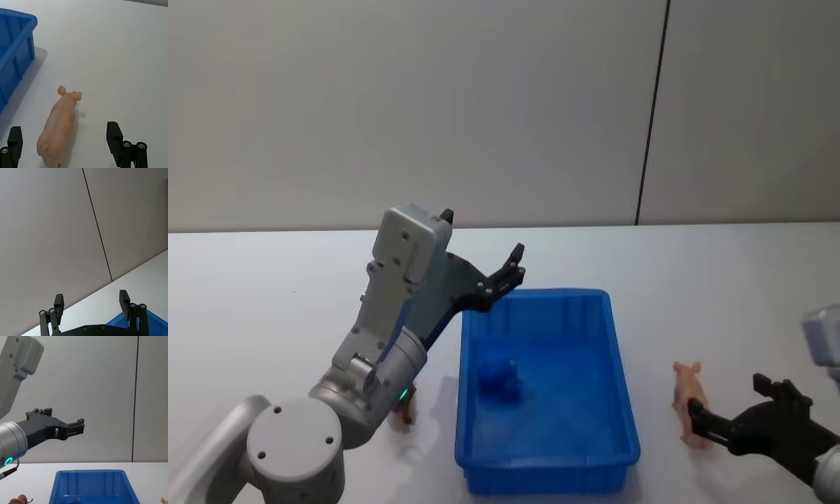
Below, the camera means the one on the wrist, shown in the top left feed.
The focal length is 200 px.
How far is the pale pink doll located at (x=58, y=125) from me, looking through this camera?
That's 21.4 cm.
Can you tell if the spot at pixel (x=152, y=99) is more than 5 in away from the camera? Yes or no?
yes
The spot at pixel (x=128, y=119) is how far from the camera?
Approximately 28.3 cm.
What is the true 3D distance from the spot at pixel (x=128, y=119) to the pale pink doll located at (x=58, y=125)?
About 11.0 cm.
